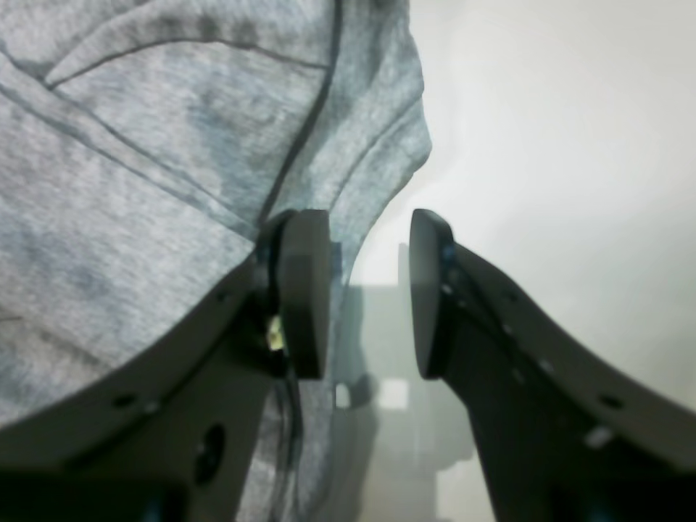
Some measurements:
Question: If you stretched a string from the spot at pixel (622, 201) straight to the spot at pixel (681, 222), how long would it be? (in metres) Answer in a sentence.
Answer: The direct distance between the spot at pixel (622, 201) and the spot at pixel (681, 222) works out to 0.027 m.

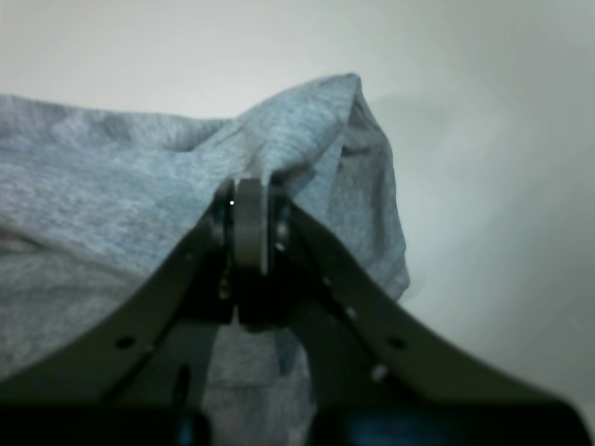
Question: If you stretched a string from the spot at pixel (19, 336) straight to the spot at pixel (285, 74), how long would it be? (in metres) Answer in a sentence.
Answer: The direct distance between the spot at pixel (19, 336) and the spot at pixel (285, 74) works out to 0.204 m.

